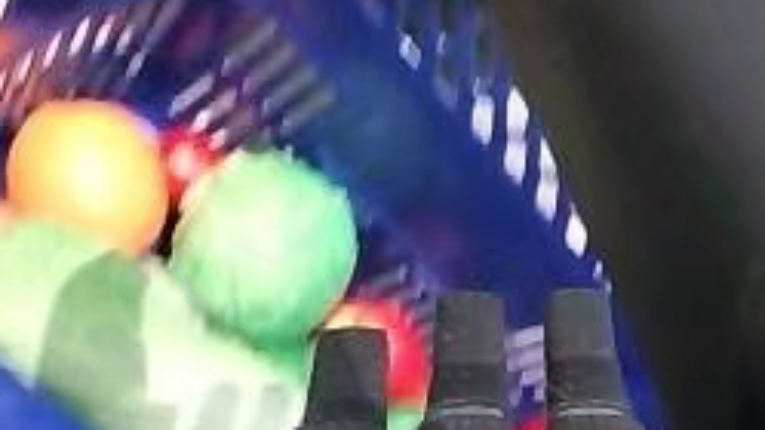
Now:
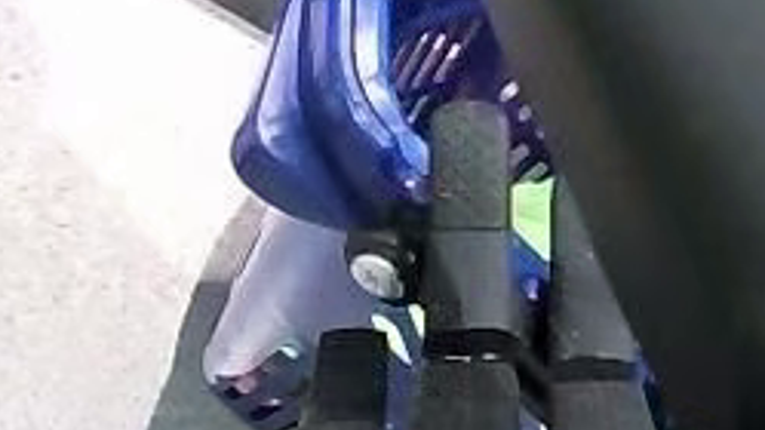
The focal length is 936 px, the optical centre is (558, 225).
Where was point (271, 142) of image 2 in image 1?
out of view
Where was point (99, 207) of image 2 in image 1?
out of view
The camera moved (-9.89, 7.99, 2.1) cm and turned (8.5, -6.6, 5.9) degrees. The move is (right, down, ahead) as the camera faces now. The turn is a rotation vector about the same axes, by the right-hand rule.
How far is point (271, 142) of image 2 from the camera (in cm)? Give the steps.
Match in image 1: out of view, so can't triangulate
Depth by eye ≈ 20.5 cm
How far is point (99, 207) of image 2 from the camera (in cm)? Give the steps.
Match in image 1: out of view, so can't triangulate
Depth by eye ≈ 49.3 cm
